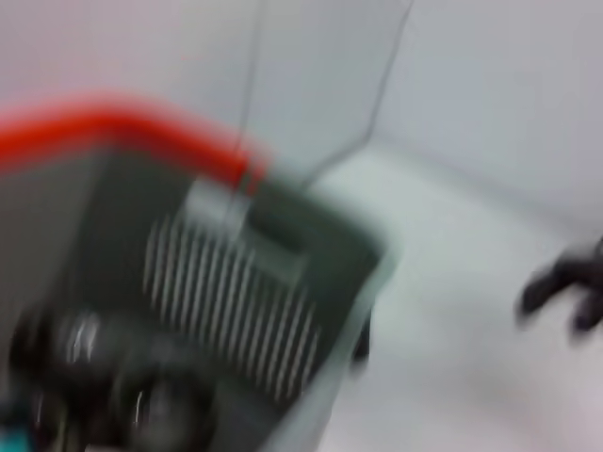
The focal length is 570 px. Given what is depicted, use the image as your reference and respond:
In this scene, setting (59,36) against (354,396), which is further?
(354,396)

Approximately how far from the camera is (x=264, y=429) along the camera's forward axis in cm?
45.5

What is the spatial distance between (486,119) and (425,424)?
0.52 m

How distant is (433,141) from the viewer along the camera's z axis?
0.91 meters

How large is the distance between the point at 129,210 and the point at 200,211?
0.199ft

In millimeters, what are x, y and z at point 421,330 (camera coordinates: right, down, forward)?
(130, 104, 592)

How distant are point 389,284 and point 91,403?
1.157 ft

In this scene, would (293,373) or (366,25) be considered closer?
(293,373)

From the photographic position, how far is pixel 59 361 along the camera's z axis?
0.39 m

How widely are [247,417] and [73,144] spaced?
9.74 inches

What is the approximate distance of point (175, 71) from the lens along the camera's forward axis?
0.49m

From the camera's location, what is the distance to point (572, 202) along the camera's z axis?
0.85 metres

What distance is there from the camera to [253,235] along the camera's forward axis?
0.45 metres

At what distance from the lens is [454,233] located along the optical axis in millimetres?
773

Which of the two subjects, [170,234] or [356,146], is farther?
[356,146]

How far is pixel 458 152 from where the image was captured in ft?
2.95

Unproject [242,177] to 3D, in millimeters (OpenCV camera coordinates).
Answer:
(-38, -38, 414)

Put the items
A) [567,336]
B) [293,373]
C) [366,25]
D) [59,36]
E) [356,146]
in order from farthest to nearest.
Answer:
[356,146], [366,25], [567,336], [293,373], [59,36]

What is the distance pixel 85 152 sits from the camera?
41.9 cm

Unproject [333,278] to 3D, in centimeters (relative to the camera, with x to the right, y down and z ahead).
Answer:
(2.6, 3.4, 39.5)

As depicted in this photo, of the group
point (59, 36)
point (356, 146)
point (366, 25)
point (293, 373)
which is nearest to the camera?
point (59, 36)

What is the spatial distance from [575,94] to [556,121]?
4.2cm

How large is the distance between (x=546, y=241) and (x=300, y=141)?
14.68 inches
